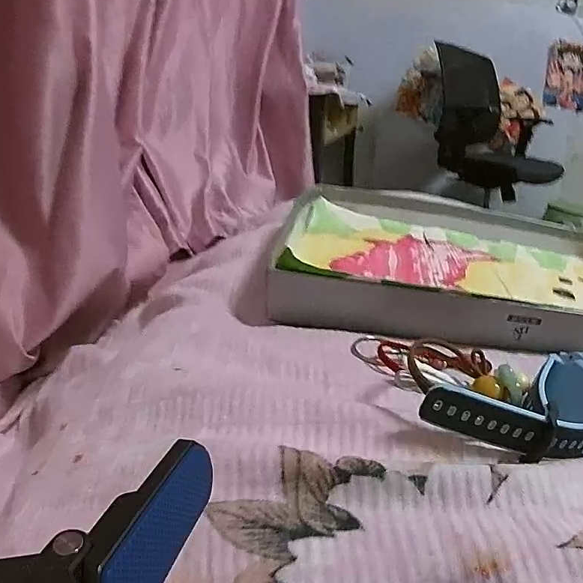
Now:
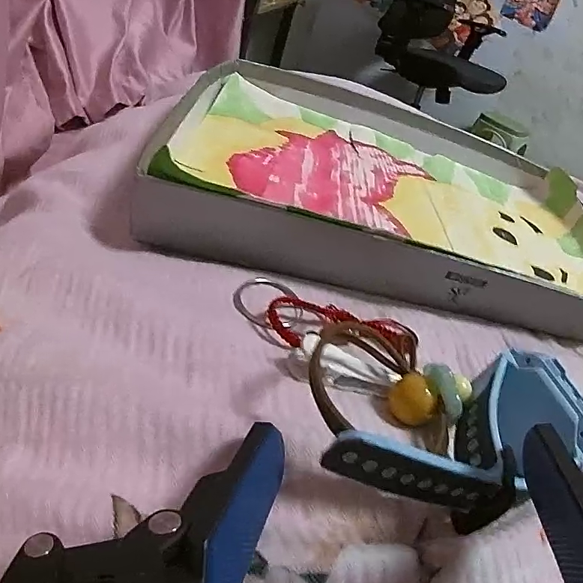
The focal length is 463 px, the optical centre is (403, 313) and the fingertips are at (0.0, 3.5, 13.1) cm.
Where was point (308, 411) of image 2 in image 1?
[410, 402]
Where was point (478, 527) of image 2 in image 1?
[537, 460]
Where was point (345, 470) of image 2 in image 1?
[437, 419]
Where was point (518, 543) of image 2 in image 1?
[570, 469]
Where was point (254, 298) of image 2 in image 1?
[366, 347]
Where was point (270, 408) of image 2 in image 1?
[384, 401]
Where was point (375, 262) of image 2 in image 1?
[452, 317]
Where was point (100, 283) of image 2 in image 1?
[253, 342]
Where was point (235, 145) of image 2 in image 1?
[333, 253]
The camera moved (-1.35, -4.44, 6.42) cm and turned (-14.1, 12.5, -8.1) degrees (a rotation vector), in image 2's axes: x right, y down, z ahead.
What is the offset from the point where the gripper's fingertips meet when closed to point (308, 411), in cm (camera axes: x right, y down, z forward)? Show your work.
In image 1: (410, 402)
Lens distortion: small
Corrected for the turn = (410, 402) rotated by (14.1, -12.5, 8.1) degrees = (304, 280)
Shift in y = 280 - 411 = -131 px
Pixels from centre = 280 - 313 = -33 px
Depth = (focal length * move down - pixels from centre * move ahead) / shift = (463 * (-4.44) - (-33) * 6.42) / (-131) = (-2055.72 - (-211.86)) / (-131) = -1843.86 / (-131) = 14.1 cm
Right of the camera ≈ -3.0 cm
Down from the camera ≈ 3.1 cm
Offset = (right, down, depth) - fingertips = (-3.0, 3.1, 14.1) - (0.0, 3.5, 13.1) = (-3.0, -0.4, 1.0) cm
Would closing now pinch that exact spot? maybe
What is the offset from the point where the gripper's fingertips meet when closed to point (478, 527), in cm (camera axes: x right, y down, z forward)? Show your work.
In image 1: (537, 460)
Lens distortion: large, but it mostly cancels out here
Corrected for the turn = (537, 460) rotated by (14.1, -12.5, 8.1) degrees = (416, 348)
Shift in y = 348 - 527 = -179 px
Pixels from centre = 348 - 313 = 35 px
Depth = (focal length * move down - pixels from centre * move ahead) / shift = (463 * (-4.44) - 35 * 6.42) / (-179) = (-2055.72 - 224.7) / (-179) = -2280.42 / (-179) = 12.7 cm
Right of the camera ≈ 2.3 cm
Down from the camera ≈ 6.4 cm
Offset = (right, down, depth) - fingertips = (2.3, 6.4, 12.7) - (0.0, 3.5, 13.1) = (2.3, 2.9, -0.4) cm
Would closing now pinch that exact spot? no
